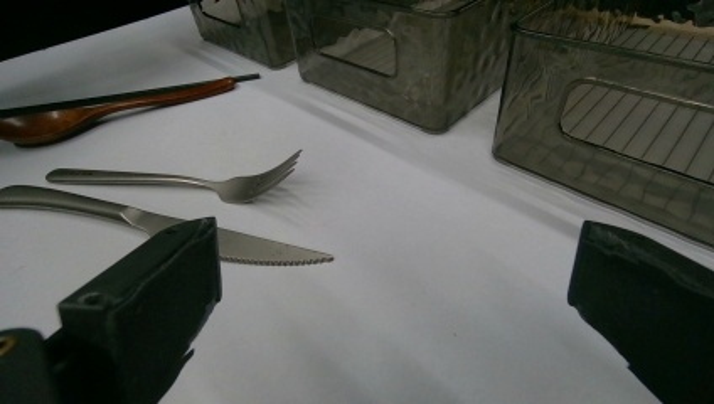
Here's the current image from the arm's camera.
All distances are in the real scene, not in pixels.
What's the straight distance from pixel (460, 157) over to pixel (201, 197)? Roughly 16.0 centimetres
How far is pixel (534, 332) away from pixel (175, 265)? Roughly 13.5 centimetres
Estimate depth: pixel (534, 332). Roughly 14.4 centimetres
I want to know how far pixel (175, 265) is from the camera. Roughly 6.6 centimetres
camera to pixel (677, 74) distance pls Roughly 13.7 centimetres
Which one is more distant from the lens: pixel (307, 135) or pixel (460, 157)? Pixel (307, 135)
Compute the norm of the vector from pixel (307, 135) to pixel (677, 74). Roughly 19.7 centimetres
